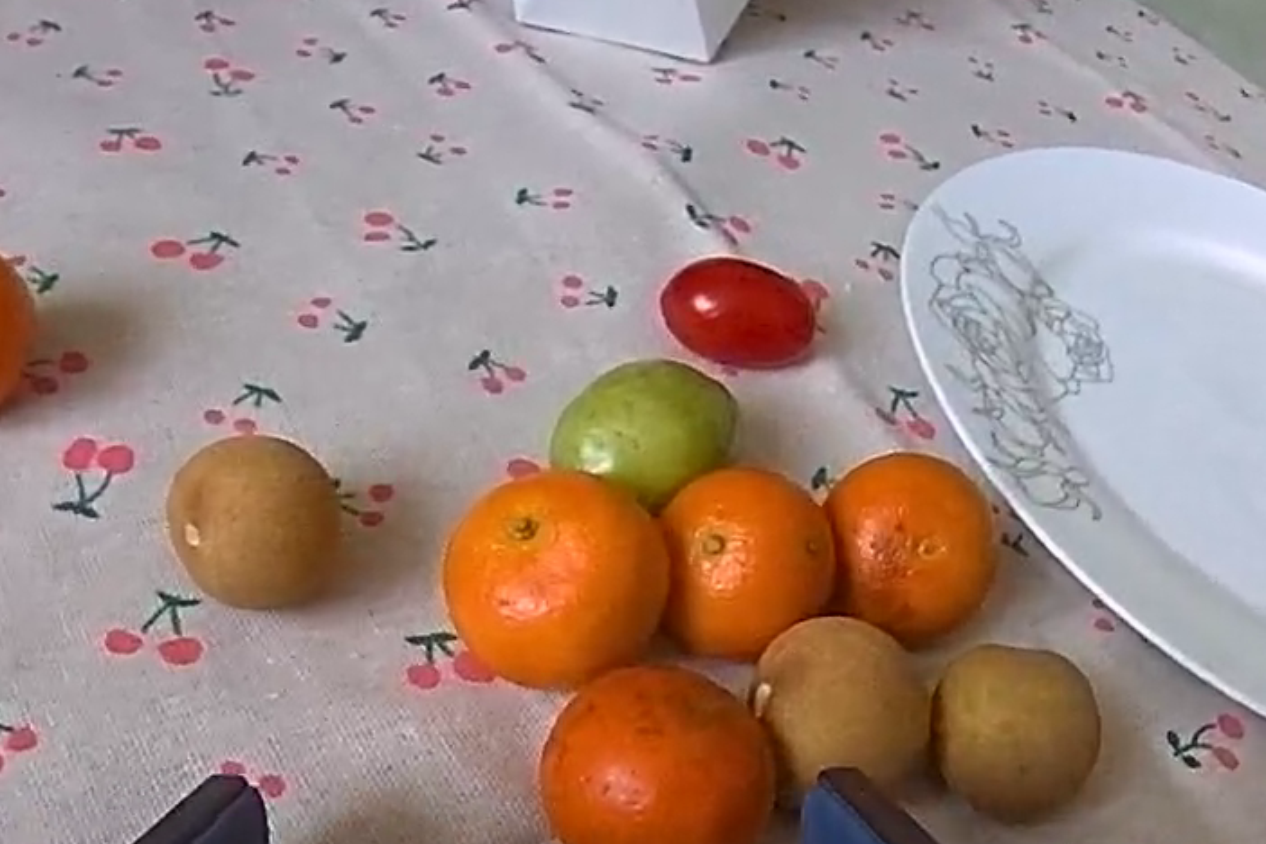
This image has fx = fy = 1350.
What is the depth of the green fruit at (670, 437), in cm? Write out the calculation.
Actual size ≈ 2.6 cm
Edge pixels: (577, 395), (725, 463)
Apparent size = sqrt((725 - 577)^2 + (463 - 395)^2) = 163 px
Distance = focal length * actual size / apparent size = 1350 * 2.6 / 163 = 21.5 cm
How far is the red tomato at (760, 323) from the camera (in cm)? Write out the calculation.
Actual size ≈ 3.1 cm
Edge pixels: (664, 287), (813, 343)
Apparent size = sqrt((813 - 664)^2 + (343 - 287)^2) = 159 px
Distance = focal length * actual size / apparent size = 1350 * 3.1 / 159 = 26.3 cm
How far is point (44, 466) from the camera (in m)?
0.214
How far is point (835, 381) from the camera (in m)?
0.267
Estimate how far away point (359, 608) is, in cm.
20.6
